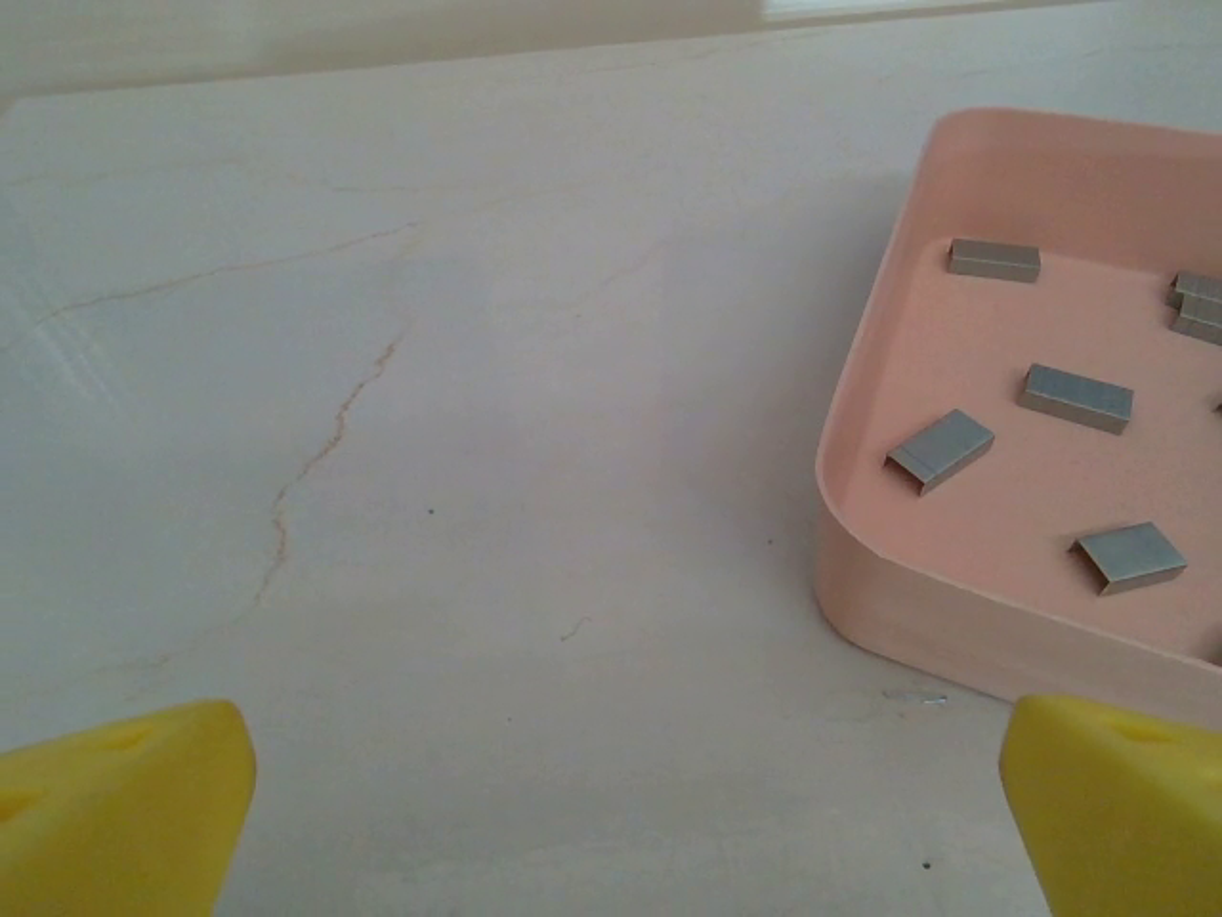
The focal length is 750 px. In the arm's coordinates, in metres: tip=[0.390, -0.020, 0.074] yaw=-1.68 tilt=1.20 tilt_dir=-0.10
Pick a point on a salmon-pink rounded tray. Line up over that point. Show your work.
Salmon-pink rounded tray: at (936, 610)
Spot straight below the gripper: (633, 868)
Error right in the image ≈ 0.056 m
Error up in the image ≈ 0.033 m
Image right, in the arm's axes = (cos(yaw), sin(yaw)) = (cos(-1.68), sin(-1.68)) = (-0.109, -0.994)
Image up, in the arm's axes = (-sin(yaw), cos(yaw)) = (0.994, -0.109)
Move = error right × image right + error up × image up = 0.056 × (-0.109, -0.994) + 0.033 × (0.994, -0.109) = (0.027, -0.059) m
Target = tip + move = (0.390, -0.020) + (0.027, -0.059) = (0.417, -0.079) m
Length of the move = √(0.027² + (-0.059)²) = 0.065 m
Lined up before the move (within 0.02 m)? 0.065 ≥ 0.02, so no
